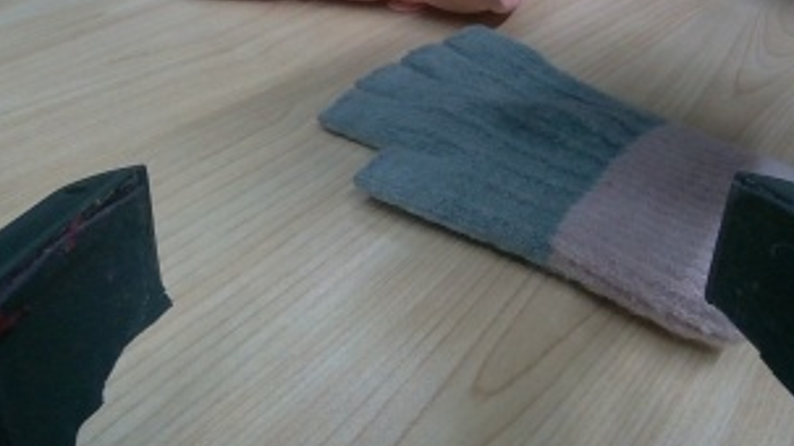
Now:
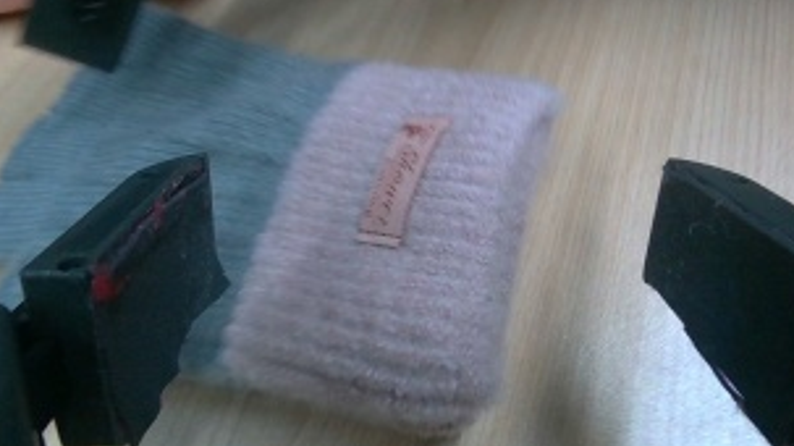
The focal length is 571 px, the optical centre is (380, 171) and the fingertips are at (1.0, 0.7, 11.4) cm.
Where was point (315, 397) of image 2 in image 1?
[614, 297]
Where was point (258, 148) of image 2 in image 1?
[576, 142]
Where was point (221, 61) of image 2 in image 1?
[538, 76]
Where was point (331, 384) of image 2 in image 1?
[622, 293]
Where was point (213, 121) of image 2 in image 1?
[534, 113]
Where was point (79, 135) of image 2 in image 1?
[420, 81]
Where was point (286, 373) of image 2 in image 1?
[589, 276]
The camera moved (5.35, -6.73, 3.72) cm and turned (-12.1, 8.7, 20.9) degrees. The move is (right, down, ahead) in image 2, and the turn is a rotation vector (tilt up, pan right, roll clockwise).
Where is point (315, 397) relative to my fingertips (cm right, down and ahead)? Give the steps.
In image 1: (614, 297)
Lens distortion: small
Without the rotation = (614, 297) rotated by (12.1, -8.7, -20.9) degrees = (524, 103)
Disparity in y = 103 - 397 = -294 px
Pixels from centre = 103 - 171 = -68 px
Depth = (focal length * move down - pixels from centre * move ahead) / disparity = (571 * (-6.73) - (-68) * 3.72) / (-294) = (-3842.83 - (-252.96)) / (-294) = -3589.87 / (-294) = 12.2 cm
Right of the camera = (x - centre x) * depth / focal length = (315 - 380) * 12.2 / 571 = -1.4 cm
Down from the camera = (y - centre y) * depth / focal length = (397 - 171) * 12.2 / 571 = 4.8 cm
From the fingertips = (right, down, depth) - fingertips = (-1.4, 4.8, 12.2) - (1.0, 0.7, 11.4) = (-2.4, 4.1, 0.8) cm
Between the fingers? no
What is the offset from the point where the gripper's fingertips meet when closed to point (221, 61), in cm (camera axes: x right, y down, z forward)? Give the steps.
In image 1: (538, 76)
Lens distortion: small
Without the rotation = (538, 76) rotated by (12.1, -8.7, -20.9) degrees = (389, -86)
Disparity in x = 389 - 221 = 168 px
Pixels from centre = 389 - 380 = 9 px
Depth = (focal length * move right - pixels from centre * move ahead) / disparity = (571 * 5.35 - 9 * 3.72) / 168 = (3054.85 - 33.48) / 168 = 3021.37 / 168 = 18.0 cm
Right of the camera = (x - centre x) * depth / focal length = (221 - 380) * 18.0 / 571 = -5.0 cm
Down from the camera = (y - centre y) * depth / focal length = (61 - 171) * 18.0 / 571 = -3.5 cm
From the fingertips = (right, down, depth) - fingertips = (-5.0, -3.5, 18.0) - (1.0, 0.7, 11.4) = (-6.0, -4.2, 6.6) cm
Between the fingers? no
